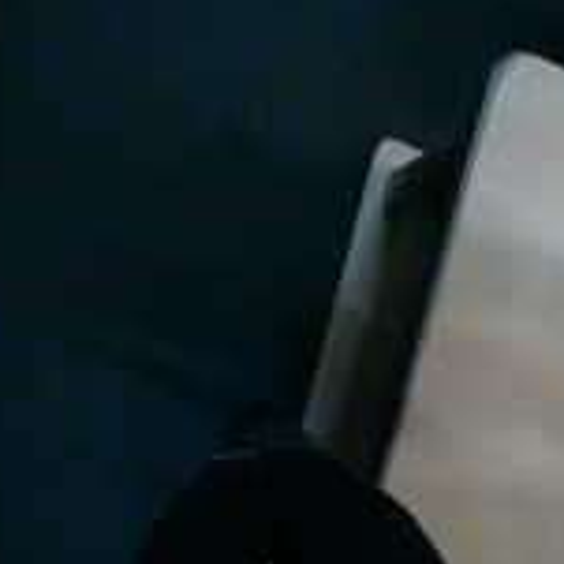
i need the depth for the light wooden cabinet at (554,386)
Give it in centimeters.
Around 13.3 cm
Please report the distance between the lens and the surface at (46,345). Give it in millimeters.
Around 228 mm
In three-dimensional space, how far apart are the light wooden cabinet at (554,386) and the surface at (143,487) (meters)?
Around 0.162 m
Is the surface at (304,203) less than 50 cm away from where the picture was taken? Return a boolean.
True
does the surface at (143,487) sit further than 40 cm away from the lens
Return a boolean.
False
